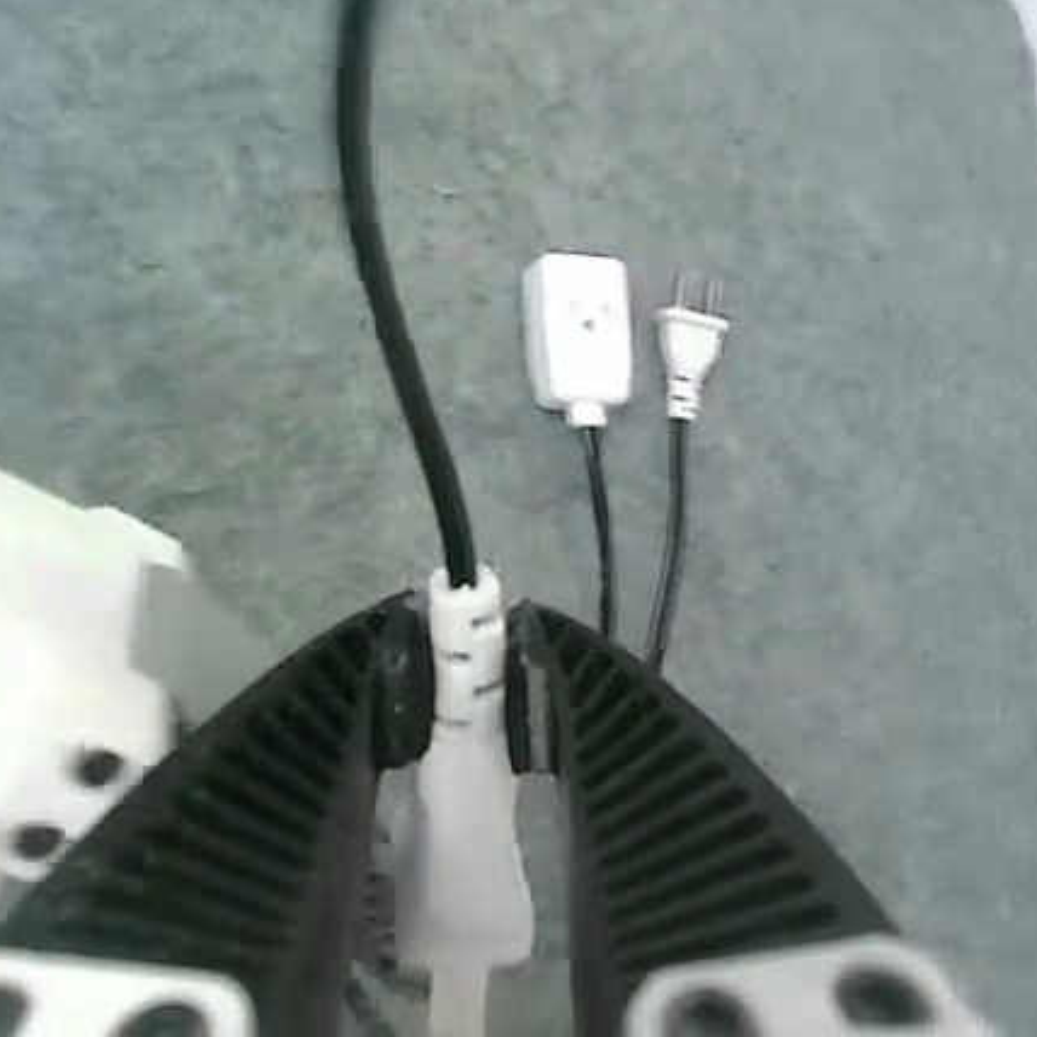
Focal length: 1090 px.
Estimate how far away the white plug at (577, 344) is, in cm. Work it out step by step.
Real size ≈ 5.7 cm
Edges: (577, 255), (577, 425)
Size in the image = 425 − 255 = 170 px
Distance = focal length × real size / size in the image = 1090 × 5.7 / 170 = 36.5 cm
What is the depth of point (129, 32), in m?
0.332
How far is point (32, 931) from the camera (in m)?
0.076
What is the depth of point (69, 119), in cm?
32.2
